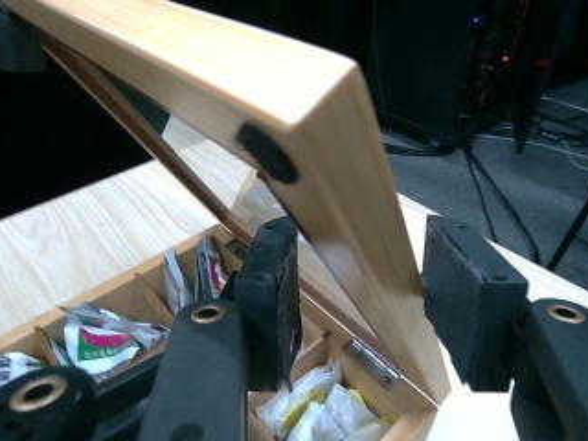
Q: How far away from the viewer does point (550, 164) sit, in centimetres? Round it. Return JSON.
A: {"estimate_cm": 167}
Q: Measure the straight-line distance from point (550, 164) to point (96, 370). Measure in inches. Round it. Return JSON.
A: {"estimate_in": 76}
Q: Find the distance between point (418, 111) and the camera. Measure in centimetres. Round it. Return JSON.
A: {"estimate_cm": 169}
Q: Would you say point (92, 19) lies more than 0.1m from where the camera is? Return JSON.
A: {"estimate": false}
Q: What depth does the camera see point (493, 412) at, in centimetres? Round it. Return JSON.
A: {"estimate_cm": 29}
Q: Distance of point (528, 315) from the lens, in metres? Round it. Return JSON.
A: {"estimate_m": 0.07}
